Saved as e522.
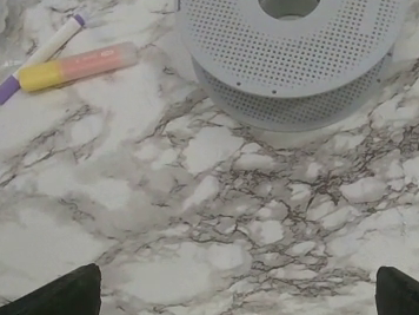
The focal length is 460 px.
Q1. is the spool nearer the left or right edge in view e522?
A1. Right.

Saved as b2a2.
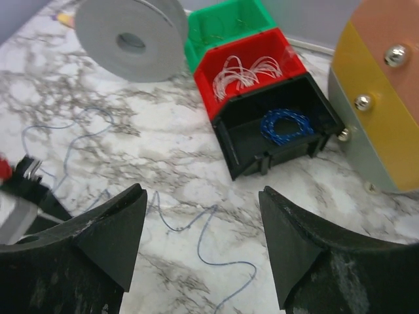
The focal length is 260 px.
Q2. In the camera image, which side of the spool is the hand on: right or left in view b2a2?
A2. Right.

